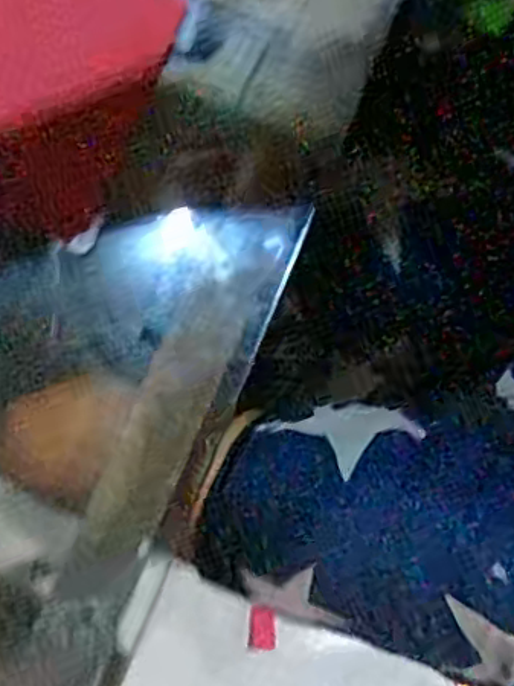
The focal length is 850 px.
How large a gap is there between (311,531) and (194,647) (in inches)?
19.95

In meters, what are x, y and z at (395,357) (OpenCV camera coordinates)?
(0.086, 0.009, 0.524)

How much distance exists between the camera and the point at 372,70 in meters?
0.531

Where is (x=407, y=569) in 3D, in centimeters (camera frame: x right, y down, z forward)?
(8.4, 12.7, 47.8)

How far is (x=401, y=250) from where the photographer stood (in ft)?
1.754

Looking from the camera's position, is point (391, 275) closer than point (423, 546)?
No

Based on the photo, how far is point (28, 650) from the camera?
435mm

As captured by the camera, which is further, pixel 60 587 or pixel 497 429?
pixel 497 429

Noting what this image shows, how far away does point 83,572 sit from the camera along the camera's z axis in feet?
1.483

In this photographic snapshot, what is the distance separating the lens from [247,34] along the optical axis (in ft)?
1.697

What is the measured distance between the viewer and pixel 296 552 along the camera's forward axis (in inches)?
19.13

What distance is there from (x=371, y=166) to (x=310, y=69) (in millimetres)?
72

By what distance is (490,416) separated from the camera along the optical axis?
1.649 ft

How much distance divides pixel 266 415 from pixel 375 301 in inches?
3.96

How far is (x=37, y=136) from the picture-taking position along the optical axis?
500 mm

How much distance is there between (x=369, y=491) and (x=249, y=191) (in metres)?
0.199

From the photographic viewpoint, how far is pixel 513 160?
532 mm

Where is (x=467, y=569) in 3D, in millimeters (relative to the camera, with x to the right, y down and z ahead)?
(116, 125, 473)

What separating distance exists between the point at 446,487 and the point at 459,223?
6.51 inches

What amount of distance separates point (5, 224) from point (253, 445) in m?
0.197
